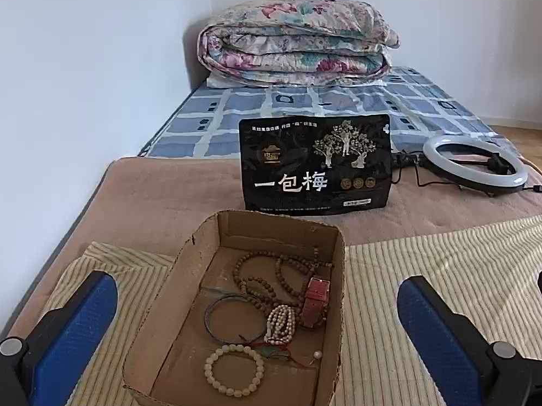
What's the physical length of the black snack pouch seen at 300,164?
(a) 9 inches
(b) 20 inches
(a) 9 inches
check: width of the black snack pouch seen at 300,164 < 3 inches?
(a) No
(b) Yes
(a) No
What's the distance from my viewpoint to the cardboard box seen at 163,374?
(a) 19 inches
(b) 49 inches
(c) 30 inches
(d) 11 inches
(d) 11 inches
